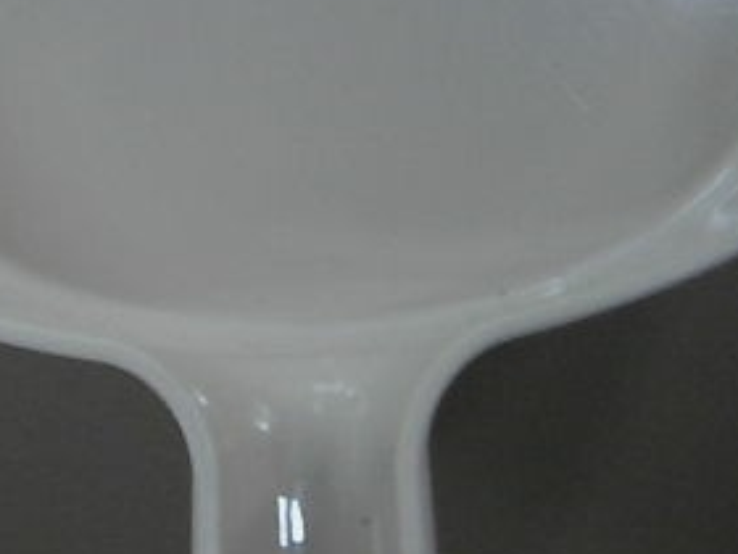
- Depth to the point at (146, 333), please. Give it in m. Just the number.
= 0.20
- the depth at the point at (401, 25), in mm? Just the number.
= 236
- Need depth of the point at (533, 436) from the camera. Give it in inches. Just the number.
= 11
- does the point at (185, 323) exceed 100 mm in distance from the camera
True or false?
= true
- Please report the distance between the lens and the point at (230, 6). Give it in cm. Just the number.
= 24
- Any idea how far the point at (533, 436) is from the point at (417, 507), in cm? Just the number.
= 13
